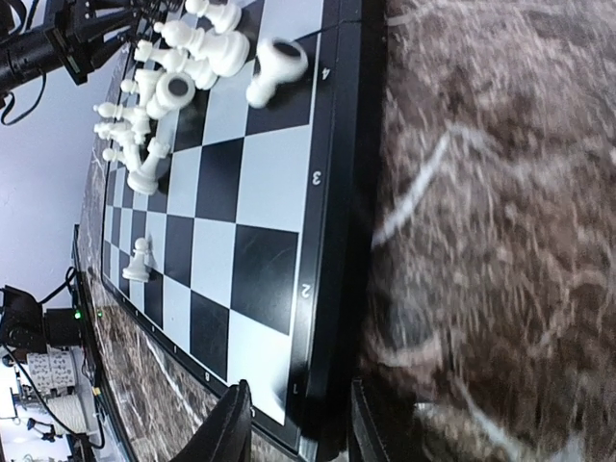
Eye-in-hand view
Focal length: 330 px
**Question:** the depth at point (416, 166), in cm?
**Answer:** 8.7 cm

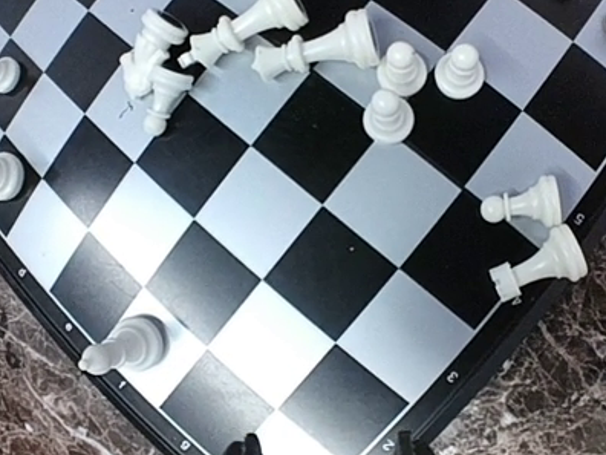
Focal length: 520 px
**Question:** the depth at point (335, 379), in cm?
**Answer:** 16.7 cm

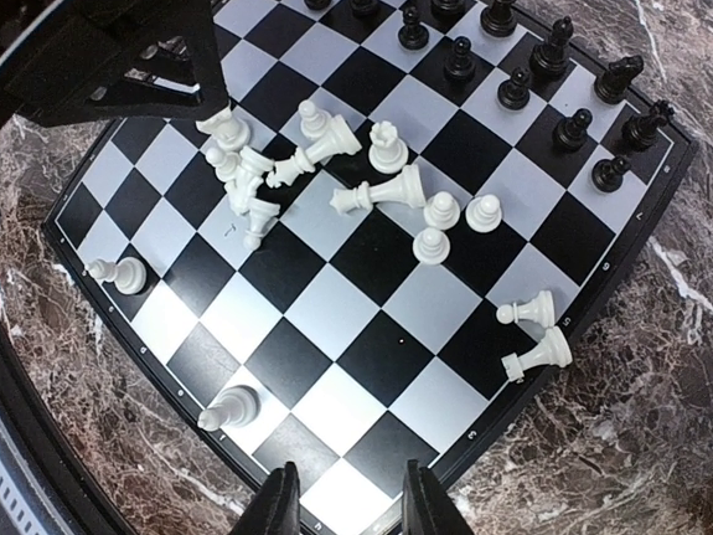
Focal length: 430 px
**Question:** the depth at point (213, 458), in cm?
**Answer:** 20.7 cm

